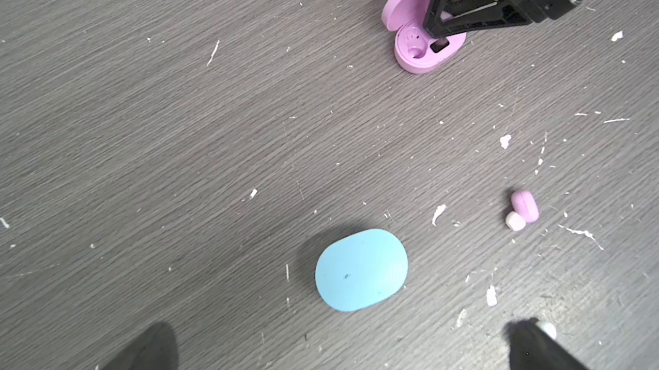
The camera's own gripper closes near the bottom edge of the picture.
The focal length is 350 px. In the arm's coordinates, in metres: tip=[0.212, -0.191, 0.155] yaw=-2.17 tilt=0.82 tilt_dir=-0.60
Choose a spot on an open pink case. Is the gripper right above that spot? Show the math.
Open pink case: pixel (415, 59)
Going straight down, the gripper lands at: (335, 311)
Gap right in the picture ≈ 0.062 m
Gap up in the picture ≈ 0.165 m
Picture right, in the arm's axes = (cos(yaw), sin(yaw)) = (cos(-2.17), sin(-2.17)) = (-0.564, -0.826)
Picture up, in the arm's axes = (-sin(yaw), cos(yaw)) = (0.826, -0.564)
Move = gap right × picture right + gap up × picture up = 0.062 × (-0.564, -0.826) + 0.165 × (0.826, -0.564) = (0.101, -0.144) m
New position = tip + move = (0.212, -0.191) + (0.101, -0.144) = (0.313, -0.335) m
Length of the move = √(0.101² + (-0.144)²) = 0.176 m
Lined up (within 0.02 m)? 0.176 ≥ 0.02, so no
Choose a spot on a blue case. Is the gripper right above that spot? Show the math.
Blue case: pixel (361, 269)
Going straight down, the gripper lands at: (335, 311)
Gap right in the picture ≈ 0.016 m
Gap up in the picture ≈ 0.022 m
Picture right, in the arm's axes = (cos(yaw), sin(yaw)) = (cos(-2.17), sin(-2.17)) = (-0.564, -0.826)
Picture up, in the arm's axes = (-sin(yaw), cos(yaw)) = (0.826, -0.564)
Move = gap right × picture right + gap up × picture up = 0.016 × (-0.564, -0.826) + 0.022 × (0.826, -0.564) = (0.009, -0.026) m
New position = tip + move = (0.212, -0.191) + (0.009, -0.026) = (0.221, -0.217) m
Length of the move = √(0.009² + (-0.026)²) = 0.028 m
Lined up (within 0.02 m)? 0.028 ≥ 0.02, so no
